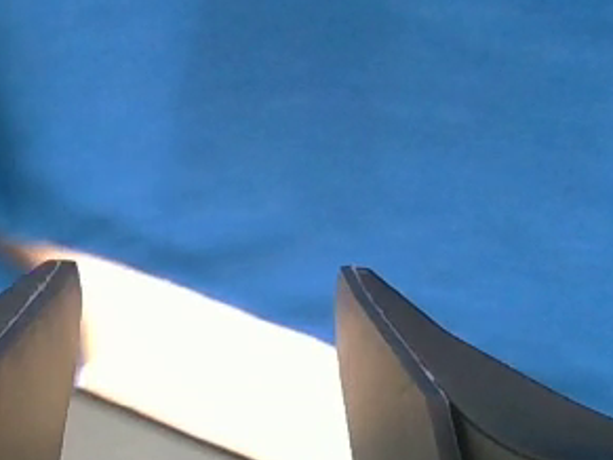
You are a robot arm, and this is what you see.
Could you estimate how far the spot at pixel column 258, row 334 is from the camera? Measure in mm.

Around 237 mm.

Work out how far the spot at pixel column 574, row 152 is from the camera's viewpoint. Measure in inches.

7.7 in, roughly.

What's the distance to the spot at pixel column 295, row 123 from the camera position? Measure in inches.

Close to 8.0 in.

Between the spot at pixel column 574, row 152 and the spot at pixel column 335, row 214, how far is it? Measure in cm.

Just about 5.8 cm.

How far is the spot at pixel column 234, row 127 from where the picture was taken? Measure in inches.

8.1 in from the camera.

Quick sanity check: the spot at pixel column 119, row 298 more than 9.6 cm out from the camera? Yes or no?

yes

